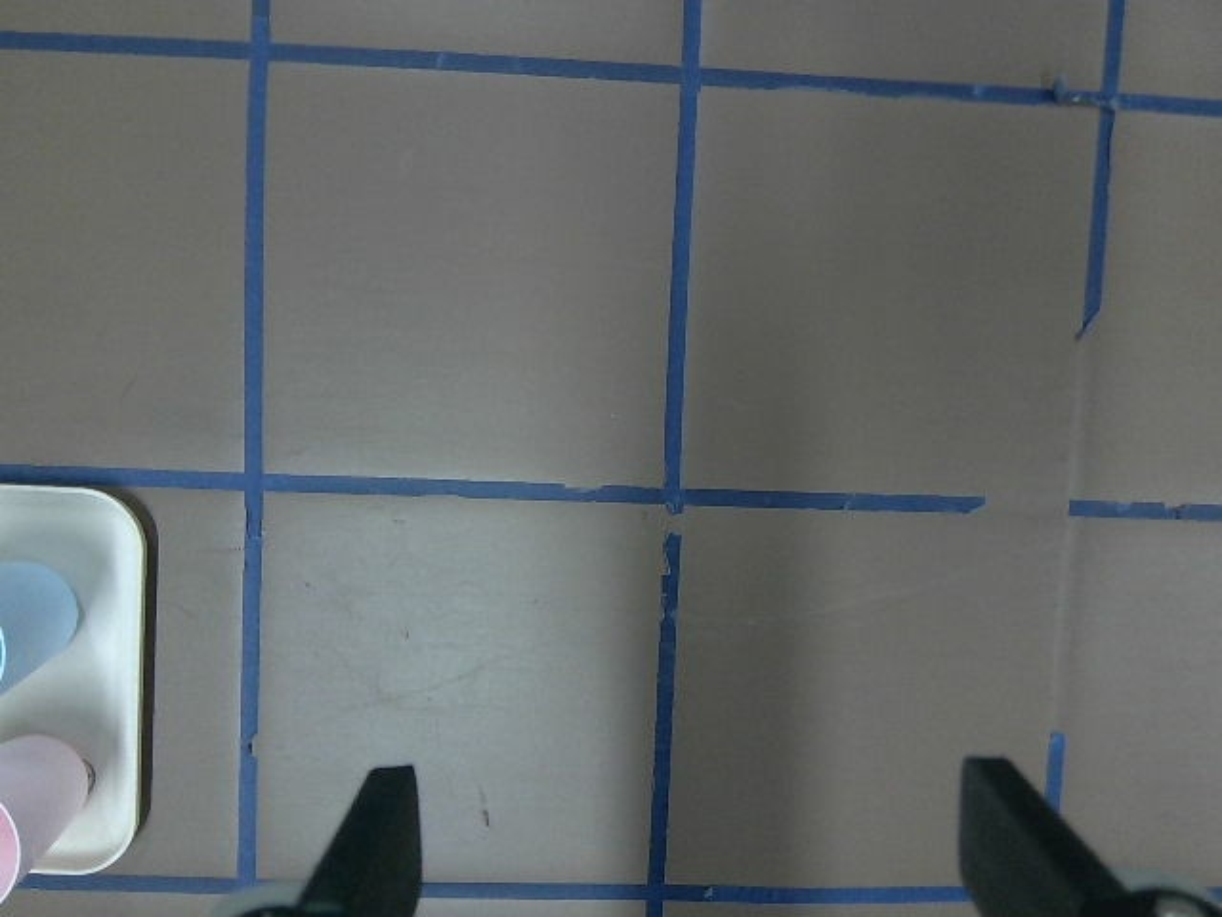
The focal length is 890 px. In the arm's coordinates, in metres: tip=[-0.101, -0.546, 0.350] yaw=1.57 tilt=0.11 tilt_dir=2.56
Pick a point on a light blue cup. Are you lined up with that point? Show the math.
Light blue cup: pixel (41, 612)
Spot straight below the gripper: (608, 547)
Offset right in the image ≈ -0.299 m
Offset up in the image ≈ -0.019 m
Image right, in the arm's axes = (cos(yaw), sin(yaw)) = (cos(1.57), sin(1.57)) = (0.001, 1.000)
Image up, in the arm's axes = (-sin(yaw), cos(yaw)) = (-1.000, 0.001)
Move = offset right × image right + offset up × image up = -0.299 × (0.001, 1.000) + (-0.019) × (-1.000, 0.001) = (0.019, -0.299) m
Goal = tip + move = (-0.101, -0.546) + (0.019, -0.299) = (-0.082, -0.845) m
Length of the move = √(0.019² + (-0.299)²) = 0.300 m
Lined up (within 0.02 m)? 0.300 ≥ 0.02, so no
